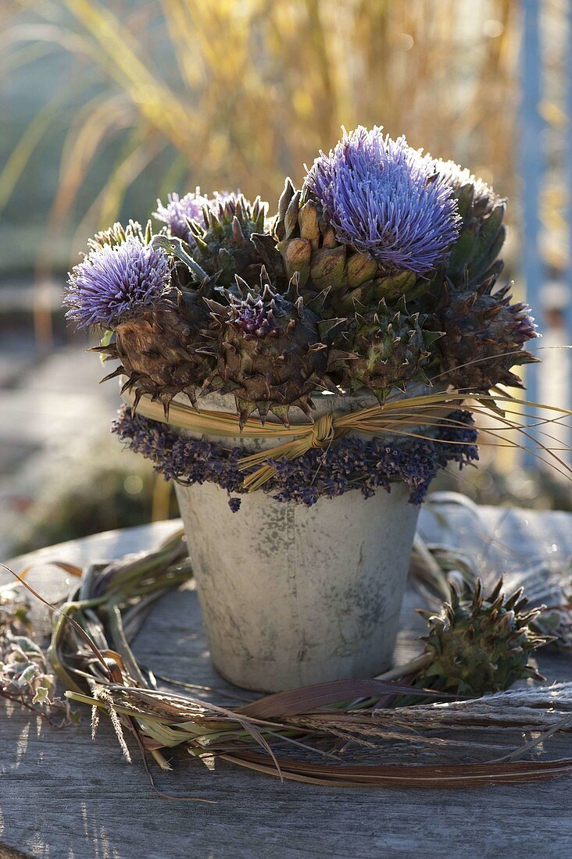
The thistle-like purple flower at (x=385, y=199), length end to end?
Best guess, 8.2 centimetres.

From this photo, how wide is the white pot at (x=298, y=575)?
Roughly 17.8 centimetres.

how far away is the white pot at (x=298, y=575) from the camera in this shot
It's roughly 78.6 centimetres from the lens.

